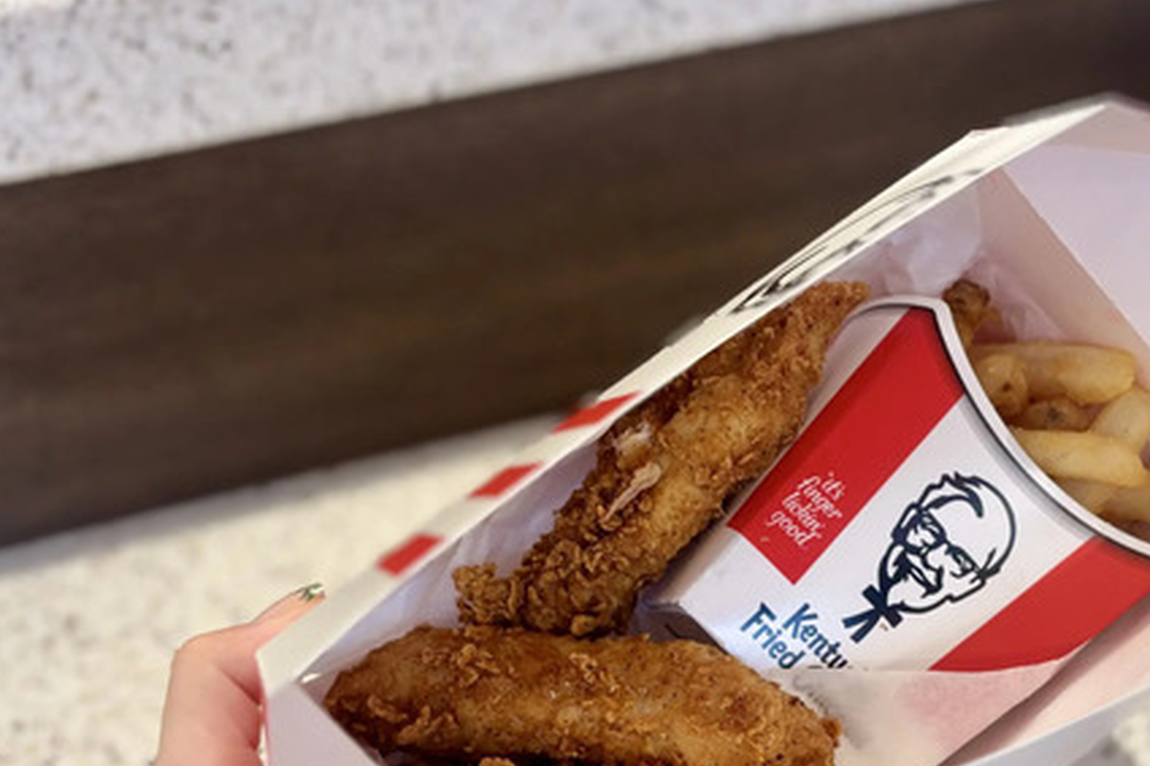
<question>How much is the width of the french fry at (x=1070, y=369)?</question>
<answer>0.9 centimeters.</answer>
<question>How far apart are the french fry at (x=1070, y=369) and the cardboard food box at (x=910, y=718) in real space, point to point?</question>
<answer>6.9 centimeters.</answer>
